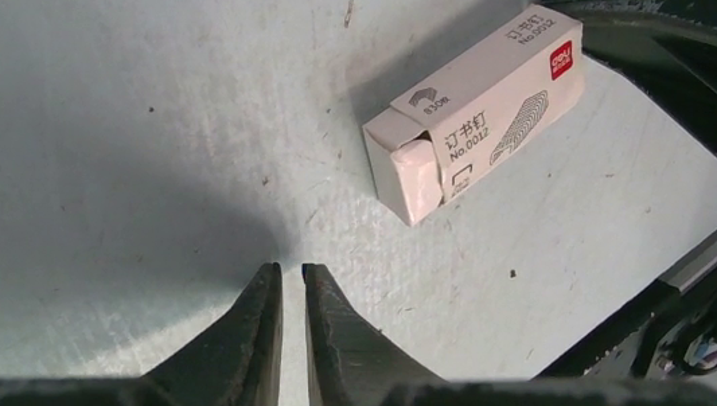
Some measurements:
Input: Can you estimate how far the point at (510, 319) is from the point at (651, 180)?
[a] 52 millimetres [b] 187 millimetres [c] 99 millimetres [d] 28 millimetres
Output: c
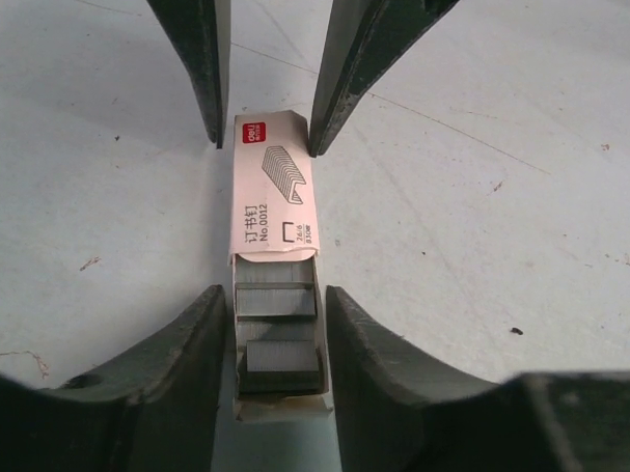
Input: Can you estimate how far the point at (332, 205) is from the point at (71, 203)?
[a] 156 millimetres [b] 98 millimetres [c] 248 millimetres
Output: b
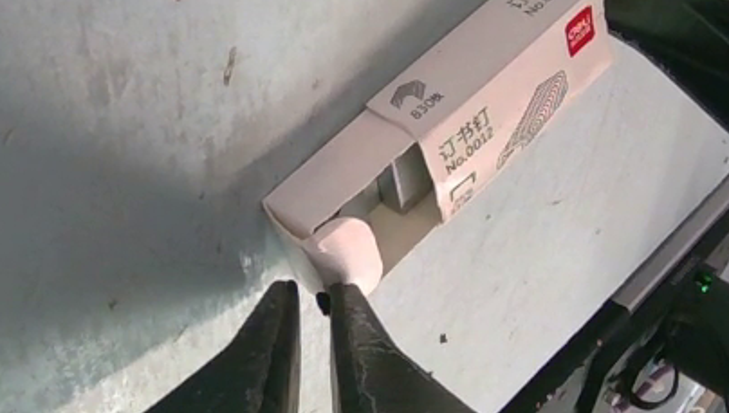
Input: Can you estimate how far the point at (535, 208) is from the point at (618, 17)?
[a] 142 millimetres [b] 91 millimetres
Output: b
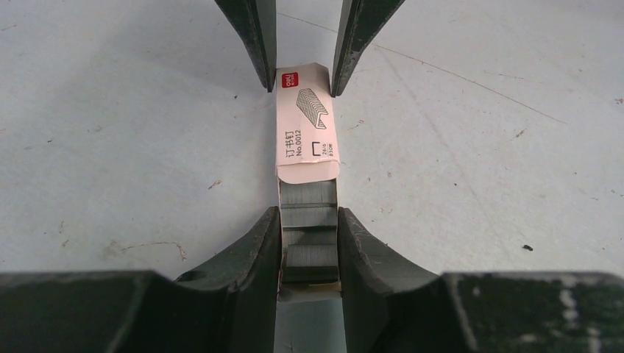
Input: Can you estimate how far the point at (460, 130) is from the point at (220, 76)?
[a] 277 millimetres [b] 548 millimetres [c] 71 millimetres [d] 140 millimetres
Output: d
